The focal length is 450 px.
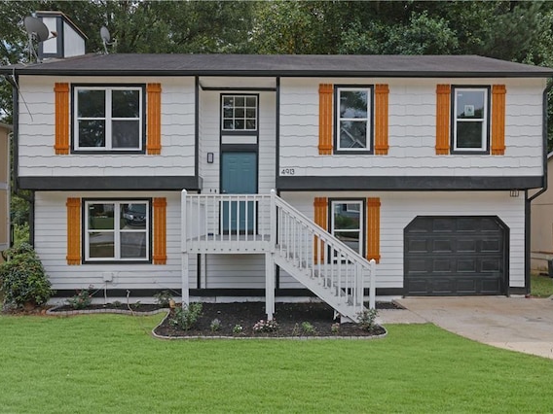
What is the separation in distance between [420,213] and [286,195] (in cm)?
341

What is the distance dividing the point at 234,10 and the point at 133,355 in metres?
18.5

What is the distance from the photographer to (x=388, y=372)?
5.85 meters

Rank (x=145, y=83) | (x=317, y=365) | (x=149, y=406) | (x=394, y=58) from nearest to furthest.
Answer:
(x=149, y=406)
(x=317, y=365)
(x=145, y=83)
(x=394, y=58)

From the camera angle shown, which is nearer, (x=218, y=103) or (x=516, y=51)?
(x=218, y=103)

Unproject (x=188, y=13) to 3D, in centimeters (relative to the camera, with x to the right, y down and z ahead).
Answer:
(-402, -886, 2056)

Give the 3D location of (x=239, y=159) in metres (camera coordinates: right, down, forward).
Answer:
(-0.94, -1.21, 11.55)

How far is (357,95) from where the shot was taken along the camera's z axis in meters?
11.0

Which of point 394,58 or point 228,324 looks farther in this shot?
point 394,58

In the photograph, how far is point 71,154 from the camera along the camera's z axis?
1055cm

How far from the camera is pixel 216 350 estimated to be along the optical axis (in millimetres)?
6902

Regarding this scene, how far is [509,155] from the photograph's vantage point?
11.0 meters

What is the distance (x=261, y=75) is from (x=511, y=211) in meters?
7.16

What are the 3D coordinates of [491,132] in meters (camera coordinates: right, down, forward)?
(5.24, -1.82, 11.01)

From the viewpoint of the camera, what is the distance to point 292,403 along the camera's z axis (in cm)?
488

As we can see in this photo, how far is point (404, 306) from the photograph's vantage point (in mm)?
10445

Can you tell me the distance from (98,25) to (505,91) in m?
17.8

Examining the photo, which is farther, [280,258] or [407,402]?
[280,258]

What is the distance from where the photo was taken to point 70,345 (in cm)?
710

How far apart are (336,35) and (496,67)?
12.1 meters

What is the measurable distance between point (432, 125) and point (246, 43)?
1340 cm

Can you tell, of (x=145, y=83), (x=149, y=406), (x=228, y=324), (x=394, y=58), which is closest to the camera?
(x=149, y=406)

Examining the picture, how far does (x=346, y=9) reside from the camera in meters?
21.3
